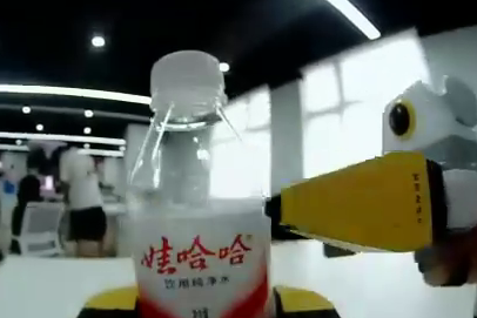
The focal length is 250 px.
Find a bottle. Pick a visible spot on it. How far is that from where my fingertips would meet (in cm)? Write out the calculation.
Where the fingertips would meet: at (200, 277), depth: about 12.4 cm
Bottle: at (200, 247), depth: about 7.4 cm
Forward = object depth - fingertip depth = 7.4 - 12.4 = -5.0 cm
Right of the fingertips: about 0.1 cm
Down from the fingertips: about -3.1 cm
Total distance = sqrt(forward^2 + right^2 + down^2) = sqrt((-5.0)^2 + 0.1^2 + (-3.1)^2) = 5.9 cm
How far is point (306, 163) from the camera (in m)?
2.864
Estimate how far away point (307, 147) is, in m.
2.848
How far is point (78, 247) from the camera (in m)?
2.447
